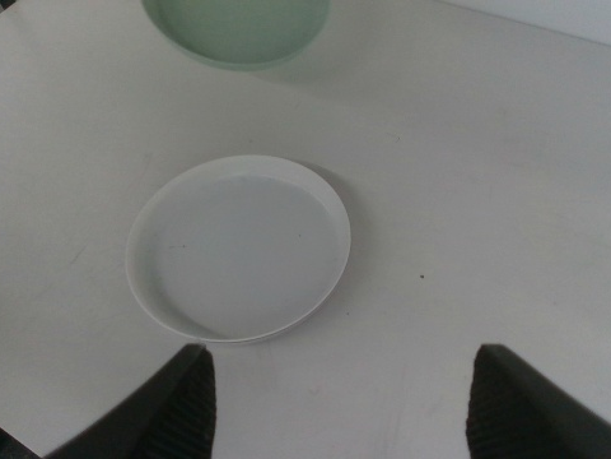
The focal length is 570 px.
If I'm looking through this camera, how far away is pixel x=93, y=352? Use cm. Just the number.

45.0

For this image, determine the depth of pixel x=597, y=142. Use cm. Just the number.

51.9

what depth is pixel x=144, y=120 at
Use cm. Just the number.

59.8

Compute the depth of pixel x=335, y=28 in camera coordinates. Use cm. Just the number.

64.7

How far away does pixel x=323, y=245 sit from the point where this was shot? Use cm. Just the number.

48.0

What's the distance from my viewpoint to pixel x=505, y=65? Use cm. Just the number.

58.6

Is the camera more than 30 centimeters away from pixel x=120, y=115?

Yes

